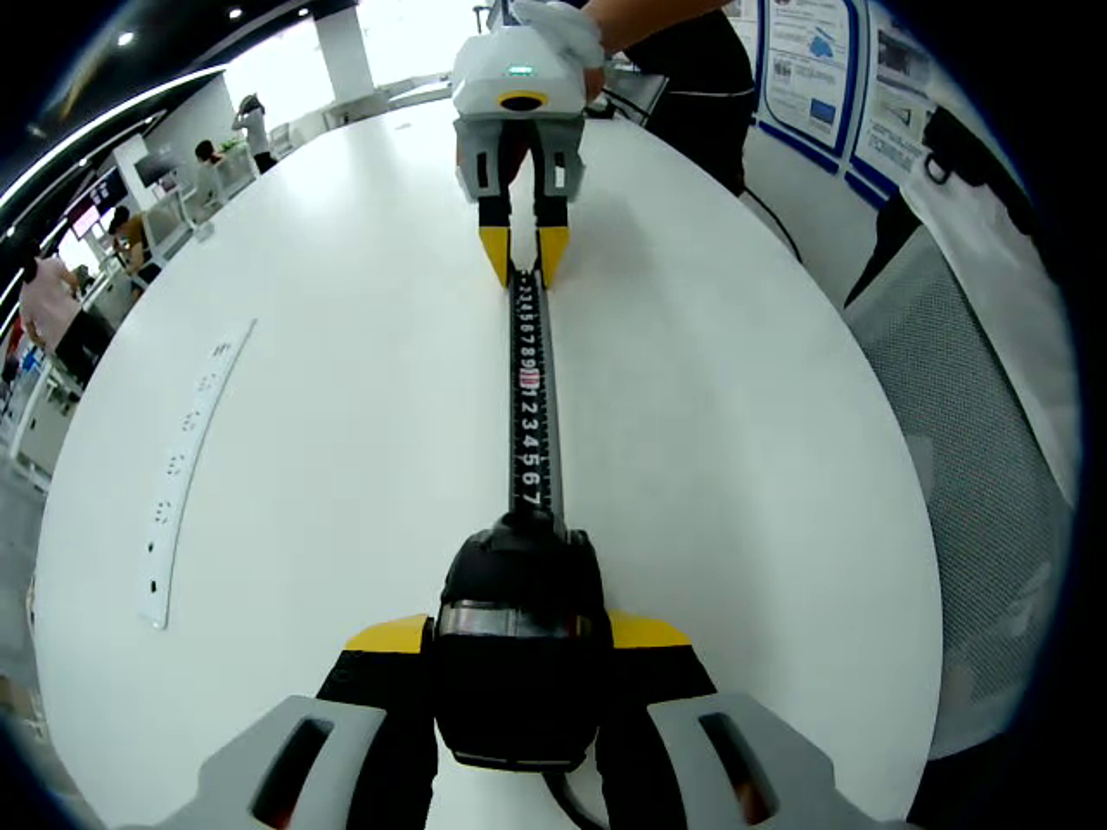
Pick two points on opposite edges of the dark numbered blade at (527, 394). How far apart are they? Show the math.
Real size ≈ 2.3 cm
Edge pixels: (510, 395), (554, 393)
Size in pixels = √((554 - 510)² + (395 - 393)²) = 44 px
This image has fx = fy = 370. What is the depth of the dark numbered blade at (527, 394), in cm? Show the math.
Depth = focal length · real size / size in pixels = 370 · 2.3 / 44 = 19.3 cm
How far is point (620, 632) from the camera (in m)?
0.088
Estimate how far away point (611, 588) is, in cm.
16.0
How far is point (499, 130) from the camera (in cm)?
18.1
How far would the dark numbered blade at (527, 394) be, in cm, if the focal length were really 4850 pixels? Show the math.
Depth = focal length · real size / size in pixels = 4850 · 2.3 / 44 = 253.5 cm
